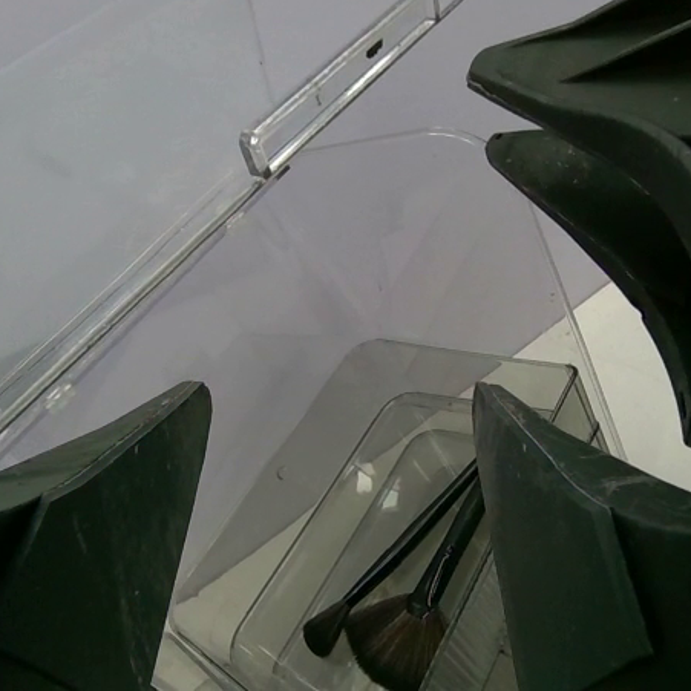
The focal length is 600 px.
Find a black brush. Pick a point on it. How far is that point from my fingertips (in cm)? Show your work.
Where the fingertips would meet: pixel (337, 396), depth ≈ 14.9 cm
Black brush: pixel (320, 633), depth ≈ 34.8 cm
Forward = object depth - fingertip depth = 34.8 - 14.9 = 19.9 cm
Right of the fingertips ≈ -1.7 cm
Down from the fingertips ≈ 16.1 cm
Total distance = √(forward² + right² + down²) = √(19.9² + (-1.7)² + 16.1²) = 25.7 cm
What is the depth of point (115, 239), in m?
0.359
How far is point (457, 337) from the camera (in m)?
0.407
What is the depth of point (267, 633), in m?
0.399
